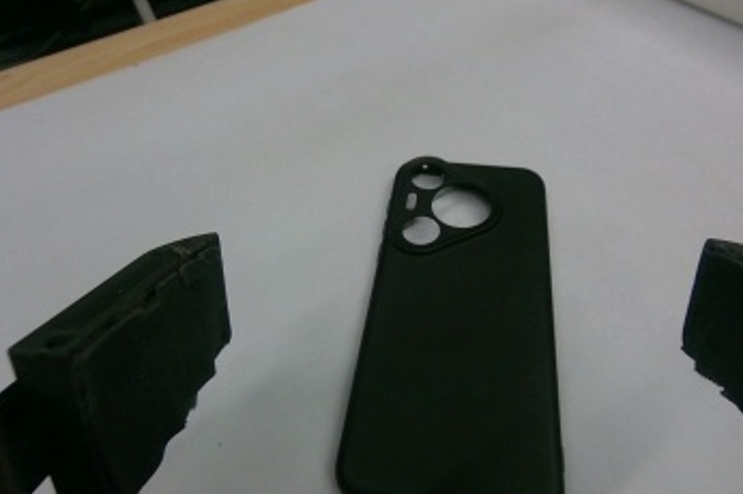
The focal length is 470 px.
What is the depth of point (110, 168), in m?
0.27
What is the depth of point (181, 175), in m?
0.26
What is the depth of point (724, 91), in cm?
29.8
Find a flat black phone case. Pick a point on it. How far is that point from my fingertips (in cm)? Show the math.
Where the fingertips would meet: at (452, 267), depth: about 11.4 cm
Flat black phone case: at (462, 323), depth: about 19.0 cm
Ahead = object depth - fingertip depth = 19.0 - 11.4 = 7.6 cm
Right of the fingertips: about 1.1 cm
Down from the fingertips: about 2.8 cm
Straight-line distance = sqrt(ahead^2 + right^2 + down^2) = sqrt(7.6^2 + 1.1^2 + 2.8^2) = 8.2 cm
